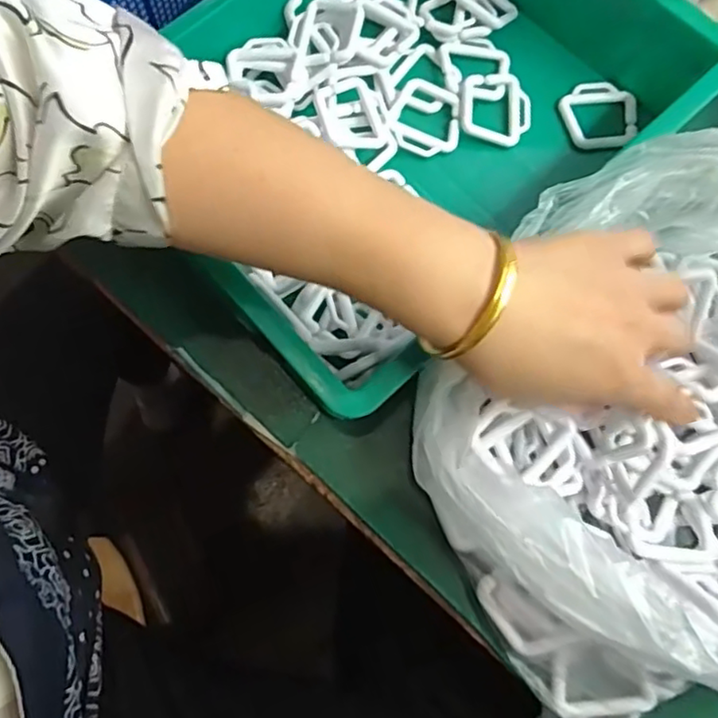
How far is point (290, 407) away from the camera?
0.42 meters

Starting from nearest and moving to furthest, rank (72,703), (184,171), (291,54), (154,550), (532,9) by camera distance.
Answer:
(184,171)
(72,703)
(291,54)
(532,9)
(154,550)

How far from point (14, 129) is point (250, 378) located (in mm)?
234

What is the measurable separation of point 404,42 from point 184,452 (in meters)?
0.90

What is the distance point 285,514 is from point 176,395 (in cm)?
28.9

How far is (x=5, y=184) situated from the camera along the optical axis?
0.23 m

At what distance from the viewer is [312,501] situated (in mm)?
1154

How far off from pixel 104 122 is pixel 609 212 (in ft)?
0.83

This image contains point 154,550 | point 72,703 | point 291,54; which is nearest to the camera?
point 72,703

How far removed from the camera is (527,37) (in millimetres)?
476

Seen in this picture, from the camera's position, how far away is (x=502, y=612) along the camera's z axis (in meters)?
0.39

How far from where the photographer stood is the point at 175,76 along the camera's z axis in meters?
0.23

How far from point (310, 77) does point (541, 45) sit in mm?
182

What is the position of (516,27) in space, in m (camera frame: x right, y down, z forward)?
(0.120, -0.256, 0.474)

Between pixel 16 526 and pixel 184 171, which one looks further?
pixel 16 526

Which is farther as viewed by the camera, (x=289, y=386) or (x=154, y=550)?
(x=154, y=550)

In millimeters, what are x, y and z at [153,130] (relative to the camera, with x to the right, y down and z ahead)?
(-80, -89, 228)

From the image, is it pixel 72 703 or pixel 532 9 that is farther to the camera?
pixel 532 9

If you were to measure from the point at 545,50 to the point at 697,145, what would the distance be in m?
0.20

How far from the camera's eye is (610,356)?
30.0 centimetres

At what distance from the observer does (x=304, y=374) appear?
0.35 m

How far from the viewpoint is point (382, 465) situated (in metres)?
0.42

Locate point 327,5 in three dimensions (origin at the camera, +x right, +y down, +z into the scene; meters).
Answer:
(-0.023, -0.259, 0.435)
